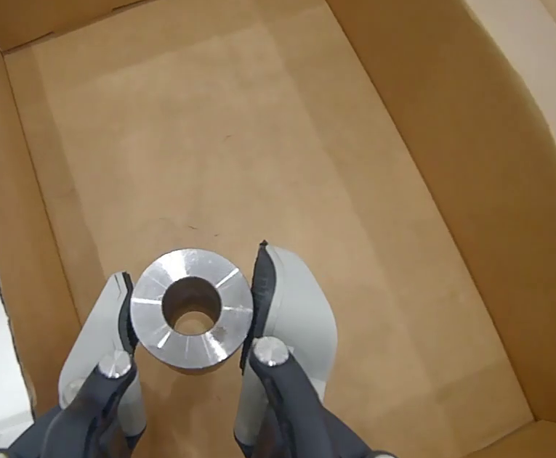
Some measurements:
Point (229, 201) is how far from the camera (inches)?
Somewhere near 7.4 inches.
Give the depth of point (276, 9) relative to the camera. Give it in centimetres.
That's 22.9 centimetres.
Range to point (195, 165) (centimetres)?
19.1 centimetres, roughly.
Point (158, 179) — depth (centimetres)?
The depth is 18.5 centimetres.
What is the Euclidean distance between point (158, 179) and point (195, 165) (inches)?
Looks like 0.9 inches.
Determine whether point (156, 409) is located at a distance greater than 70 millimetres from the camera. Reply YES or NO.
YES
